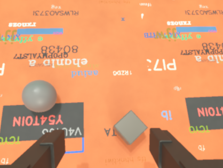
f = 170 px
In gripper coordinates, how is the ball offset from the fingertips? left by 78 millimetres, up by 26 millimetres, forward by 66 millimetres
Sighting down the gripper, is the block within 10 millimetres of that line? no
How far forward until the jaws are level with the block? 62 millimetres
